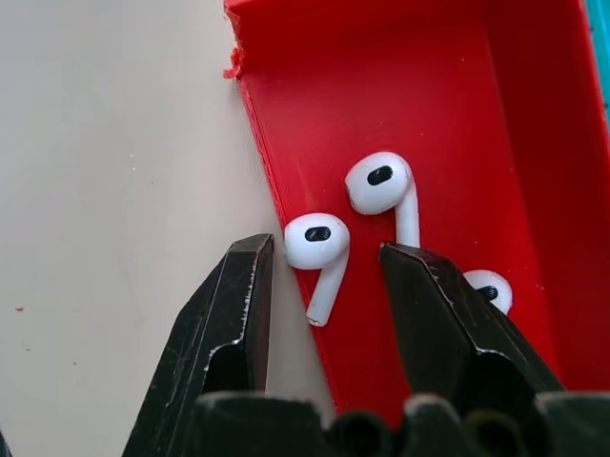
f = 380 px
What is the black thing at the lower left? It is one of the gripper's jaws, with scuffed edges.
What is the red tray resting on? A pale, light grey surface
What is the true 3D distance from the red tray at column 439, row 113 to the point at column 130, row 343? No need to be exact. 0.11 m
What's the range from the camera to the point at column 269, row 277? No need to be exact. 0.10 m
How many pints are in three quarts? There are six pints in three quarts.
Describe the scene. A dark gripper with two worn jaws reaches over a red plastic tray on a pale surface. Three white wireless earbuds are in view, one of them partly hidden behind the right jaw. A bit of something teal shows at the upper right edge.
